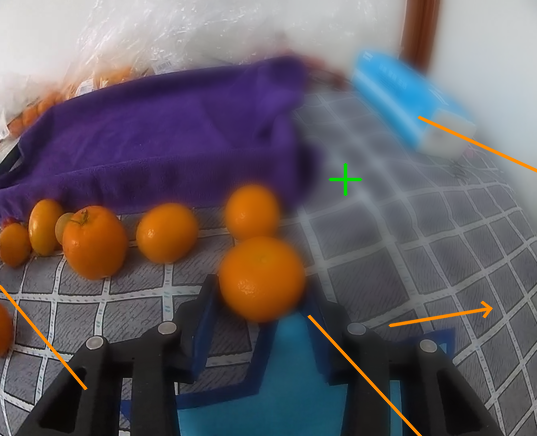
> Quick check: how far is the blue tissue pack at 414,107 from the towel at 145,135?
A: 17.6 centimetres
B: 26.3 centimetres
B
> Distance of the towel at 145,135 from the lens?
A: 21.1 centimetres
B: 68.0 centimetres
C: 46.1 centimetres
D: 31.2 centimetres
A
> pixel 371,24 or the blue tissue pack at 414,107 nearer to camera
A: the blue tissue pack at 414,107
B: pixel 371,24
A
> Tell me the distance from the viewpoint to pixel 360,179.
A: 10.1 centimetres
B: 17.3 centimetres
B
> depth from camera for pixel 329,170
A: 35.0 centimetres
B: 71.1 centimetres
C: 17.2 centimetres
C
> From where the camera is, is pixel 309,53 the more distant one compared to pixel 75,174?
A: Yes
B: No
A
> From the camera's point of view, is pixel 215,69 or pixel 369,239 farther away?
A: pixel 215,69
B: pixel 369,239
A
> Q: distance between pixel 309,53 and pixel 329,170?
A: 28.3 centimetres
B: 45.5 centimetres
A
